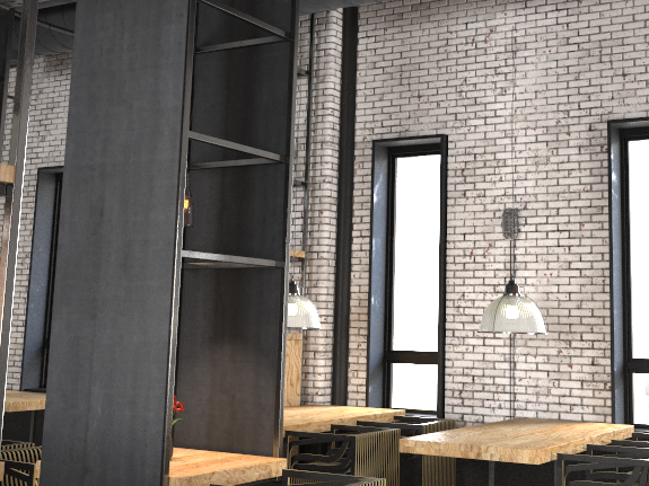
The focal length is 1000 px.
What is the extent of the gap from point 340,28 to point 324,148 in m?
1.28

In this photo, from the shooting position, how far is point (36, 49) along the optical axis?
1066cm

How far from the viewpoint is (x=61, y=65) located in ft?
41.5

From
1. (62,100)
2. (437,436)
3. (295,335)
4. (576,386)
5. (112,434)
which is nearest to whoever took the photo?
(112,434)

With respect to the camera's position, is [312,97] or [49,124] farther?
[49,124]

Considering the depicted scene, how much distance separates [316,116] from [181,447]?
4614 millimetres

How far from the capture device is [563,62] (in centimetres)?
897

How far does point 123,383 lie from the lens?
207 inches

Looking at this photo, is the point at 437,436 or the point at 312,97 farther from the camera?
the point at 312,97

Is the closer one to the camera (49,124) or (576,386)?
(576,386)

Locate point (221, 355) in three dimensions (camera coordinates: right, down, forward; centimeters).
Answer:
(-61, 67, 619)

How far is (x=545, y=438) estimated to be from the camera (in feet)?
23.2

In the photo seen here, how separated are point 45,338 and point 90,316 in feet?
24.8

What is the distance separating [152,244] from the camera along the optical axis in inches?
206

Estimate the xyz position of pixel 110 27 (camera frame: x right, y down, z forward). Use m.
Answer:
(-1.18, -1.19, 5.56)

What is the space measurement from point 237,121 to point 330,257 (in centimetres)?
383

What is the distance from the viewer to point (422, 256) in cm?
996

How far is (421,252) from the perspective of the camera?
32.7 feet

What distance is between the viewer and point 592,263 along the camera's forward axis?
8694 mm

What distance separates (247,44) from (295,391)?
4.29m

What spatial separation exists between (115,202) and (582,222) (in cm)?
478

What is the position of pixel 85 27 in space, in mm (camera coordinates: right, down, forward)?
(-1344, -1215, 5666)

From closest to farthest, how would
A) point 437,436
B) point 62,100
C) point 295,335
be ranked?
point 437,436 → point 295,335 → point 62,100
